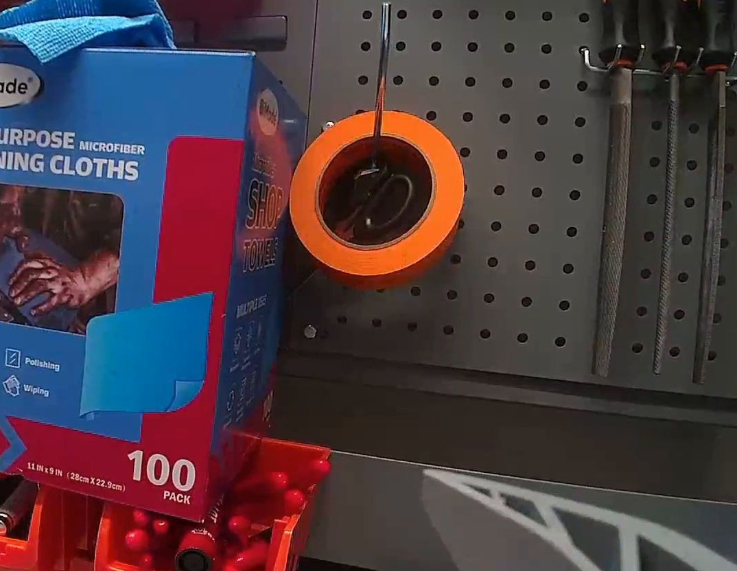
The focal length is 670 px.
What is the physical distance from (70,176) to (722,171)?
1.366 feet

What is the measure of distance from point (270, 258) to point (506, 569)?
0.330 m

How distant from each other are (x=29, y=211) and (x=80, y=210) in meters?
0.030

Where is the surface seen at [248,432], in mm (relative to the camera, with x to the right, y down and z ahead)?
(-70, 91, 405)

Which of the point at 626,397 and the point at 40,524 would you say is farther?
the point at 626,397

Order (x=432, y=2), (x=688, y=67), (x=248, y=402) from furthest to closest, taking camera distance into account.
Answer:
1. (x=432, y=2)
2. (x=688, y=67)
3. (x=248, y=402)

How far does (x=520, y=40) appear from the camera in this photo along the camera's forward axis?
1.620ft

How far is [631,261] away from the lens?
48.6 cm

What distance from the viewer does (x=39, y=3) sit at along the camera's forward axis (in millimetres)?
325

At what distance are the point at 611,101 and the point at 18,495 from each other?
0.470 metres

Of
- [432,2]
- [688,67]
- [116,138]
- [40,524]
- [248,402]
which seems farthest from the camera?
[432,2]

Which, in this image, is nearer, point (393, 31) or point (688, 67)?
point (688, 67)

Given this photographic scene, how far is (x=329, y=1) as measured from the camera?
504mm

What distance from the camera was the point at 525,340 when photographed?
1.630ft

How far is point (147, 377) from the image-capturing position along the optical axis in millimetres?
324

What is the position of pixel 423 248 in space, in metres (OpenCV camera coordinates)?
(0.036, -0.023, 0.439)

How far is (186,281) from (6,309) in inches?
4.10

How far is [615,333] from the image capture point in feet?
1.600

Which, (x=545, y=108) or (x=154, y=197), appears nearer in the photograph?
(x=154, y=197)

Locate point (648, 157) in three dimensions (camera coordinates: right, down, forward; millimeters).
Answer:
(192, -87, 483)

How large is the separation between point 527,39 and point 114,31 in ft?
0.968

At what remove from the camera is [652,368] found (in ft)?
1.584

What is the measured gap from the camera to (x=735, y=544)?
17.97 inches
